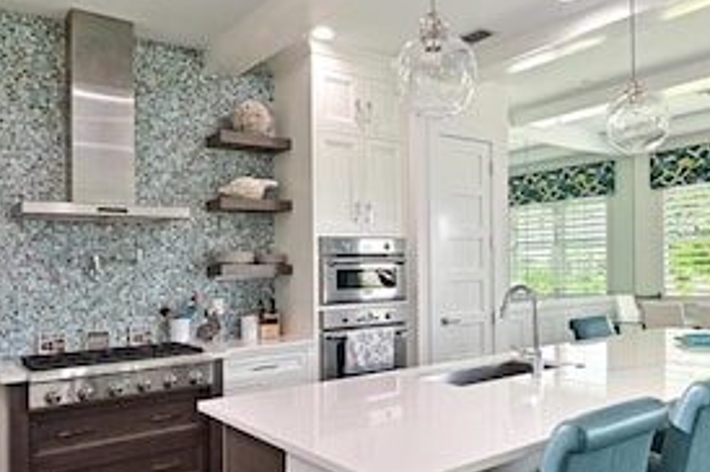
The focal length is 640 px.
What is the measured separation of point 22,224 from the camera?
4.06 meters

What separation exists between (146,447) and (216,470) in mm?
435

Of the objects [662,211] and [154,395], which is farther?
[662,211]

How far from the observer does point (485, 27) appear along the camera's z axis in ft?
13.6

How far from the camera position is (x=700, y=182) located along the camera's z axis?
6855 millimetres

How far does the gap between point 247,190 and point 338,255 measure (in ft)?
2.48

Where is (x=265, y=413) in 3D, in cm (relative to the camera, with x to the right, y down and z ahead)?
(-26, 57, 207)

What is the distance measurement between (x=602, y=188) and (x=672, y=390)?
621 centimetres

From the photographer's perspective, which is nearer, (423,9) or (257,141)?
(423,9)

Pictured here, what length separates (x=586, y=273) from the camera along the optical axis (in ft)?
27.0

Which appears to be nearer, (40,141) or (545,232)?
(40,141)

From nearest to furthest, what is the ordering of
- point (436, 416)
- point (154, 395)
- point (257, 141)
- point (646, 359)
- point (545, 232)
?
1. point (436, 416)
2. point (646, 359)
3. point (154, 395)
4. point (257, 141)
5. point (545, 232)

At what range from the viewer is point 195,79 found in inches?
184

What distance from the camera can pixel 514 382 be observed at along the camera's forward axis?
2434 millimetres

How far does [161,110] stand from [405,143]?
1675mm

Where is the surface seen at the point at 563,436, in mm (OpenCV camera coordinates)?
(503, 477, 1440)

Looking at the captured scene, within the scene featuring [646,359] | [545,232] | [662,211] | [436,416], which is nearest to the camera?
[436,416]

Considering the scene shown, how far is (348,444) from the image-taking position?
170 cm

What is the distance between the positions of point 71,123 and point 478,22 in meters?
2.55

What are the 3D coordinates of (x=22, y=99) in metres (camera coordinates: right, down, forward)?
(-1.90, -0.79, 4.09)

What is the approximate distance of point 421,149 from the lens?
4.67 meters

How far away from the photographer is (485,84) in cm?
503

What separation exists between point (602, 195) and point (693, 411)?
22.0 ft
